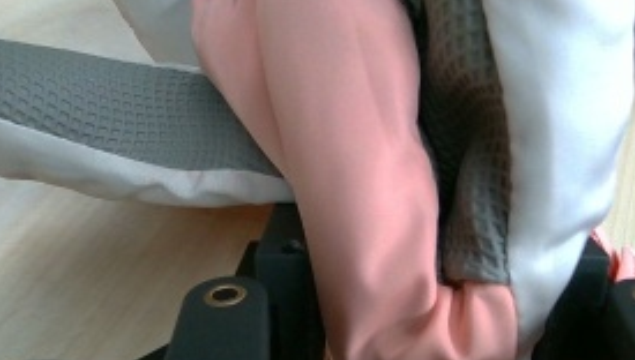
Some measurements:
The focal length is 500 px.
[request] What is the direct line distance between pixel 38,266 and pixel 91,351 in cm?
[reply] 2.5
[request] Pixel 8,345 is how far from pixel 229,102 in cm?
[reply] 8.6
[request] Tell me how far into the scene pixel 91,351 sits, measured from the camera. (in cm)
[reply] 12.8
